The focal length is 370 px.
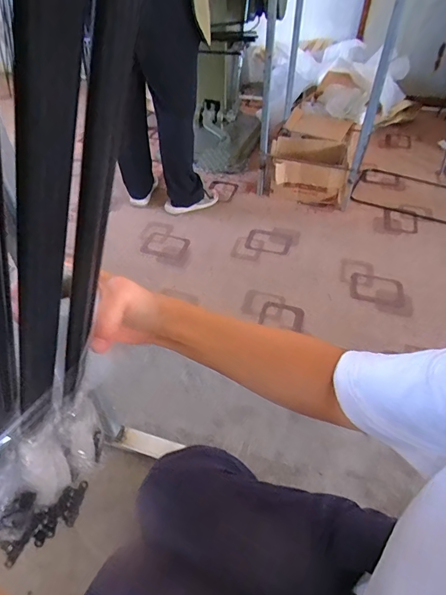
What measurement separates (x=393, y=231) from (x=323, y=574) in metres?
1.361

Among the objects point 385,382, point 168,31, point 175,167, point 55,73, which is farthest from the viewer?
point 175,167

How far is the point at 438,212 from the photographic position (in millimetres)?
1564

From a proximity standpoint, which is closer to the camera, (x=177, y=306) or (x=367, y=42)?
(x=177, y=306)

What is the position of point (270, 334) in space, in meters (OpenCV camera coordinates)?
(0.045, 0.035, 0.351)

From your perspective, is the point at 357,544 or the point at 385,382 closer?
the point at 385,382

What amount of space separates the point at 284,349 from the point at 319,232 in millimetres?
1246

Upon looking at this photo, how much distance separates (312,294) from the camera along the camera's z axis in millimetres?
1244

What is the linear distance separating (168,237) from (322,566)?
4.089ft

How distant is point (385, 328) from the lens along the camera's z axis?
114.7 cm

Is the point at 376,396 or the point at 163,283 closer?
the point at 376,396

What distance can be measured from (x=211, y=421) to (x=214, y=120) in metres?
1.562

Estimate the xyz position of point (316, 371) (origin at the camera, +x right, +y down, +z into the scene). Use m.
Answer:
(0.090, 0.071, 0.352)

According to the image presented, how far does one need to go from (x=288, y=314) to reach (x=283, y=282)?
0.452 feet

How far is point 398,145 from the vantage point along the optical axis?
1.978 metres

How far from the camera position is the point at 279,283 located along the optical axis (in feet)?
4.193

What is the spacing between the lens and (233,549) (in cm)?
41.7

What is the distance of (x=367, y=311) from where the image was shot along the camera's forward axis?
120.5cm

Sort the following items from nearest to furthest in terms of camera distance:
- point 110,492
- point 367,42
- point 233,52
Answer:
1. point 110,492
2. point 233,52
3. point 367,42

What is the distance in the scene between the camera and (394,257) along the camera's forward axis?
1.467 meters

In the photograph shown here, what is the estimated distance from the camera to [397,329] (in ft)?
3.724

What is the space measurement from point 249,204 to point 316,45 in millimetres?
1165

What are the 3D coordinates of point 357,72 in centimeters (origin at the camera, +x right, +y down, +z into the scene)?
(67.3, -112.0, 189.5)
